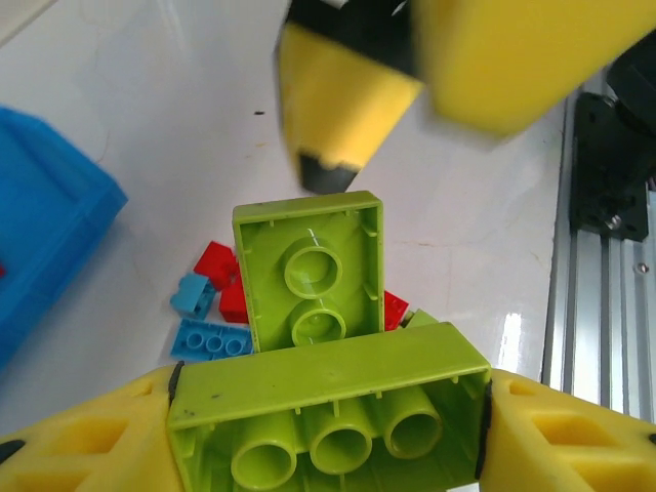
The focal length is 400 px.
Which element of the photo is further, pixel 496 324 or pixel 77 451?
pixel 496 324

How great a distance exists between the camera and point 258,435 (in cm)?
7.8

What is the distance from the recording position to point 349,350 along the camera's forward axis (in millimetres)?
90

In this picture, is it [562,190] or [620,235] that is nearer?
[620,235]

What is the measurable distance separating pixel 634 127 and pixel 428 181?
196mm

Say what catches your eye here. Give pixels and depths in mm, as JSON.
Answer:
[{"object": "long brick", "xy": [328, 383], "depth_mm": 80}, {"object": "short brick", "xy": [308, 272], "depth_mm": 100}]

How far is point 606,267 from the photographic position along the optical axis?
38.3 centimetres

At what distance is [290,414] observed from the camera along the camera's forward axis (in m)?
0.09

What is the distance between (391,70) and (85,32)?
22.63 inches

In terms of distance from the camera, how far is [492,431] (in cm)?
8.2

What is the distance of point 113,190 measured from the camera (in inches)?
13.94

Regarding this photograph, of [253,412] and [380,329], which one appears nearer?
[253,412]

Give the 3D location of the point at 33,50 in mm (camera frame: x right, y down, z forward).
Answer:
(-387, -255, 523)

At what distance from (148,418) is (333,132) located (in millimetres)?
109

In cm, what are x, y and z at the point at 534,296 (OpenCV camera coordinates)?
(18.7, 4.7, 36.4)

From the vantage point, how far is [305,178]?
143mm

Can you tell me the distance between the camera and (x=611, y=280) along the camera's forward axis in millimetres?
374
